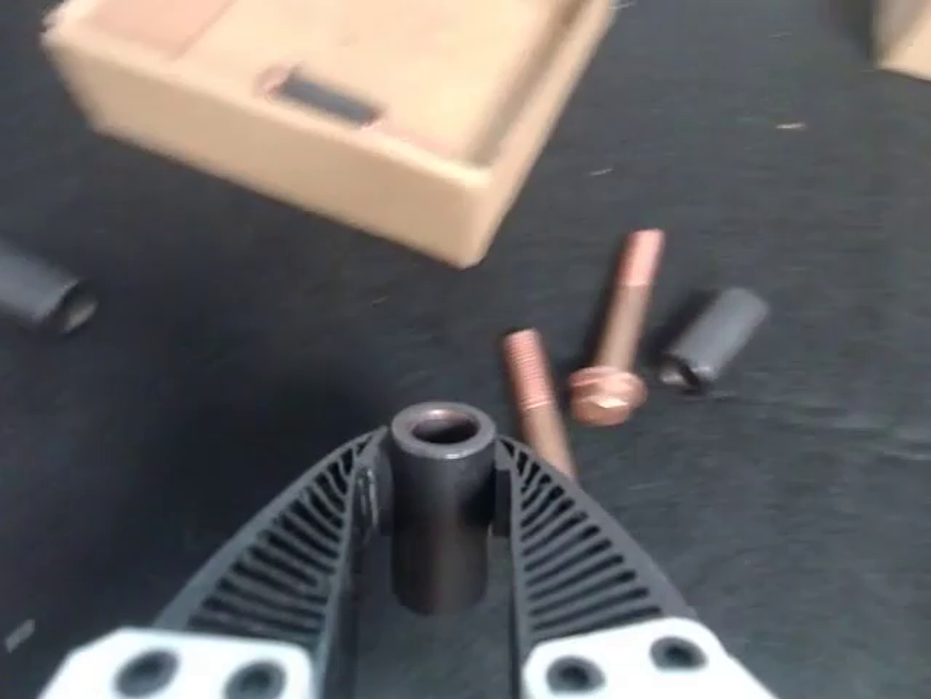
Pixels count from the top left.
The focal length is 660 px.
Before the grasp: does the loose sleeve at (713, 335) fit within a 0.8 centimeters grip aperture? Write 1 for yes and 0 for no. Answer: 0
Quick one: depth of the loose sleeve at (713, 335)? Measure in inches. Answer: 9 inches
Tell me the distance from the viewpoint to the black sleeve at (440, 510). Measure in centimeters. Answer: 12 centimeters
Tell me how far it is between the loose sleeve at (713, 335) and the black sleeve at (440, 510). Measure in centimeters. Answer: 13 centimeters
